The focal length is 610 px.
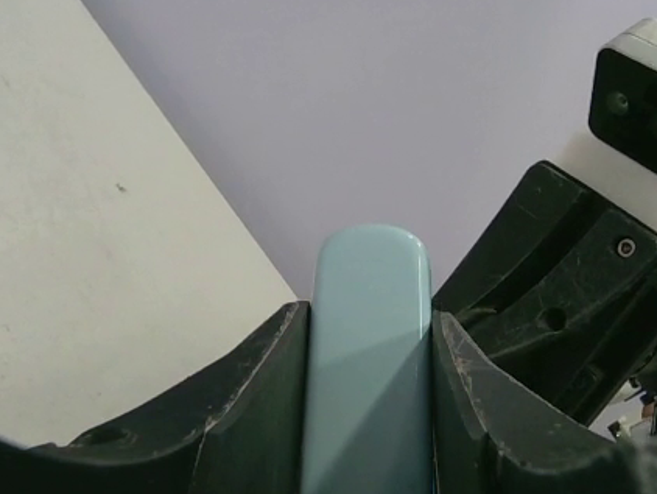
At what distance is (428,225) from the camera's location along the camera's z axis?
2.625 ft

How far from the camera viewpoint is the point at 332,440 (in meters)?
0.123

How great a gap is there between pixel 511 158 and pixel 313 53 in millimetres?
287

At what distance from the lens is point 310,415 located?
12.6cm

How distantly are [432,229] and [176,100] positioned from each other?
1.287 ft

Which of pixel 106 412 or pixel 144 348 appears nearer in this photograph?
pixel 106 412

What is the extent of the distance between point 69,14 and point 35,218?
0.374 meters

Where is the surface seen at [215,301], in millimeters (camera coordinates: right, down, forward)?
(-120, 59, 676)

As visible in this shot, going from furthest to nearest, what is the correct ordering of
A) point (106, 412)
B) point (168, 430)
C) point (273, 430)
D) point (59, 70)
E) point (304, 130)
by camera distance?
1. point (304, 130)
2. point (59, 70)
3. point (106, 412)
4. point (273, 430)
5. point (168, 430)

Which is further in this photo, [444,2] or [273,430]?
[444,2]

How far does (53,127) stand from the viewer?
634 mm

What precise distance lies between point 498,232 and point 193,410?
0.148m

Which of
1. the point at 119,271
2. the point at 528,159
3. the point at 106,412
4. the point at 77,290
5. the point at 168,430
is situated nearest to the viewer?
the point at 168,430

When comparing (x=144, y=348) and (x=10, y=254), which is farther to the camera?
(x=144, y=348)

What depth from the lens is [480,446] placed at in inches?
2.63

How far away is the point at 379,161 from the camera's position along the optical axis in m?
0.802

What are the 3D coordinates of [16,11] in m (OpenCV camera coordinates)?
(-0.338, -0.256, 0.700)

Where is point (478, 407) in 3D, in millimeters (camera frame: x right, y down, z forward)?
(21, 23, 84)

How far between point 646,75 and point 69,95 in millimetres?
635

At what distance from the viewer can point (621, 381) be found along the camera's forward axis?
0.688ft

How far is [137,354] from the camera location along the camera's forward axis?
0.539m

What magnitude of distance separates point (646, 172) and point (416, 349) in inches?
5.21

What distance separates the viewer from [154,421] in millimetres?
81
